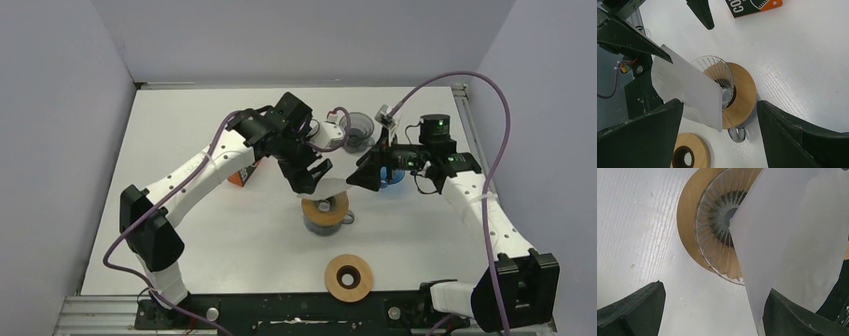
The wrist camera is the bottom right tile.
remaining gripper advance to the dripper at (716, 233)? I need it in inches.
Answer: 3.1 in along the approach axis.
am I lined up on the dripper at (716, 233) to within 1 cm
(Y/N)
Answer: N
